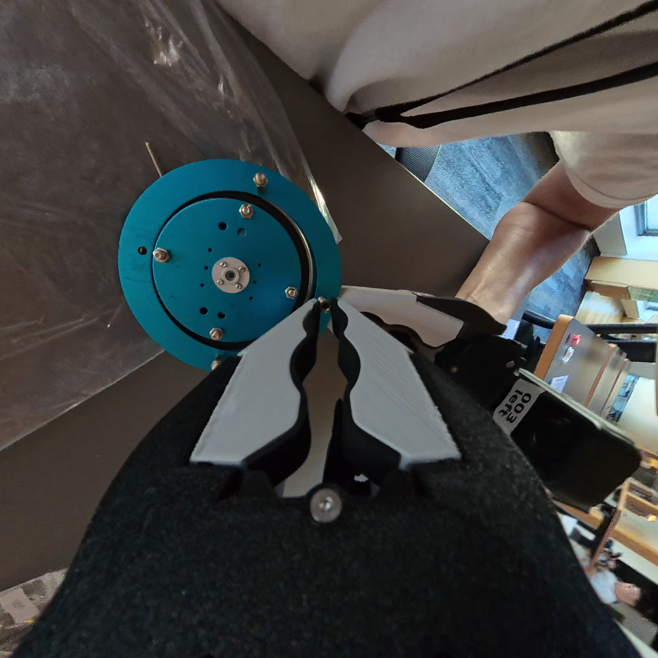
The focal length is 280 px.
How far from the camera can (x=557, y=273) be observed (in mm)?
3035

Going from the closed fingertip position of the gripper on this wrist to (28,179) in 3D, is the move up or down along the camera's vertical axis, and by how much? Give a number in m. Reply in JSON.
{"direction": "up", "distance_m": 0.052}

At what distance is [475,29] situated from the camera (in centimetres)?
12.2

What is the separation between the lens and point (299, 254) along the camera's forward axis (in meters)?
0.163

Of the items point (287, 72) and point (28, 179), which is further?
point (287, 72)

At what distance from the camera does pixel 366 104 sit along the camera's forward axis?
0.200 meters

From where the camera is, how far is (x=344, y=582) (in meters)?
0.042

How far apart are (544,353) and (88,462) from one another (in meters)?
1.057

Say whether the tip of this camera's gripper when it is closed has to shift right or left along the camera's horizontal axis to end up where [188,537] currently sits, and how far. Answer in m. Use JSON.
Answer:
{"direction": "left", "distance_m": 0.023}

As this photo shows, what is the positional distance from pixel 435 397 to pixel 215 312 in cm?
12.3

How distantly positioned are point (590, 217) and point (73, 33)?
482 mm

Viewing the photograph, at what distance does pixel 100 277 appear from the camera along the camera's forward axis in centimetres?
15.0

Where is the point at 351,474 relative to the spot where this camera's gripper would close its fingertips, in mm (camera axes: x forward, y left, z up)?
(-71, -8, -58)

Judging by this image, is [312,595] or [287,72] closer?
[312,595]

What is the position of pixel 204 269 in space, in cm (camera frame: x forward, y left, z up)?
(14.7, 6.6, 3.1)

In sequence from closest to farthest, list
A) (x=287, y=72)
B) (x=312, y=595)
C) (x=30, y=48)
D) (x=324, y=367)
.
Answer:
1. (x=312, y=595)
2. (x=30, y=48)
3. (x=287, y=72)
4. (x=324, y=367)

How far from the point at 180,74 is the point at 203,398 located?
0.566ft

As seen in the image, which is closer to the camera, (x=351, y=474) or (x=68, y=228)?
(x=351, y=474)

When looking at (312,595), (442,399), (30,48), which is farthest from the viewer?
(30,48)

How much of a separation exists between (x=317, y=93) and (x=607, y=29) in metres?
0.152

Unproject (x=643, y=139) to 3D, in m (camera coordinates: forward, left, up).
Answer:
(0.215, -0.245, 0.147)

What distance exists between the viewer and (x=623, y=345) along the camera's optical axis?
8.070 feet

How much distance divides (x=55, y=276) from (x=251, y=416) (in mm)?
144

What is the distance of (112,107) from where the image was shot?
0.134 metres

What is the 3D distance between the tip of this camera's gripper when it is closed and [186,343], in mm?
82

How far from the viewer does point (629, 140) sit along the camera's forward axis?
221 millimetres

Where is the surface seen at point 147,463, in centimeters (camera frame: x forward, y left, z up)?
(6.2, 4.1, -3.0)
